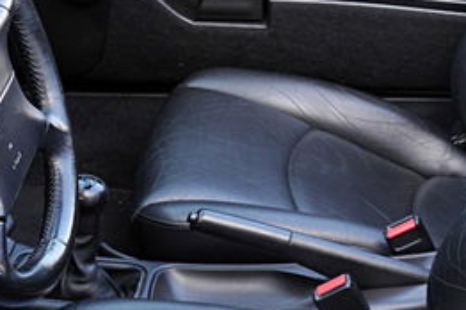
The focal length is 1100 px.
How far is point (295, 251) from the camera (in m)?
1.427
